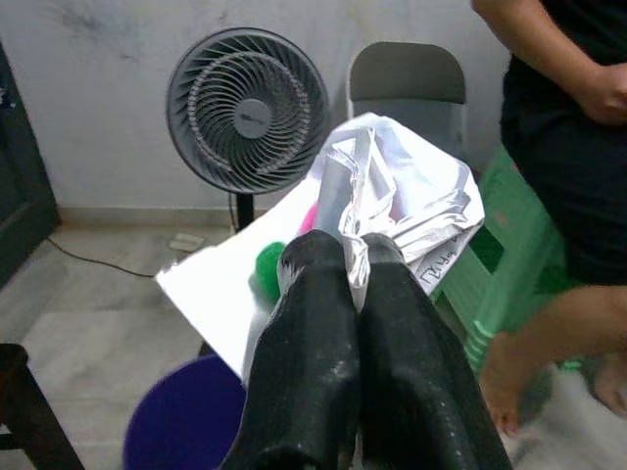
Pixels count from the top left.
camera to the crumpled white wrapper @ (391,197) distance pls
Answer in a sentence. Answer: The distance between the lens and the crumpled white wrapper @ (391,197) is 11.3 cm.
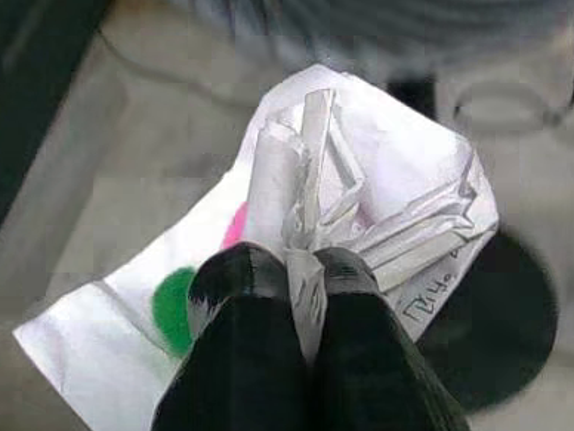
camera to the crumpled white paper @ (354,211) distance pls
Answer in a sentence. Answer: The distance between the lens and the crumpled white paper @ (354,211) is 12.3 cm.
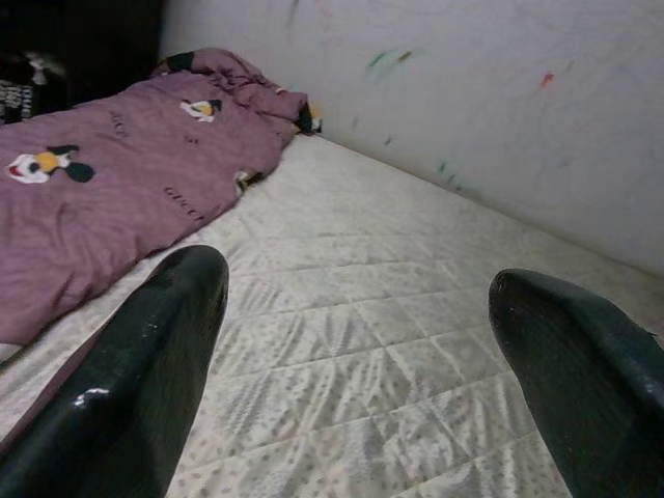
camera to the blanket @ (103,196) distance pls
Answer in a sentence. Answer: The distance between the lens and the blanket @ (103,196) is 66.5 cm.
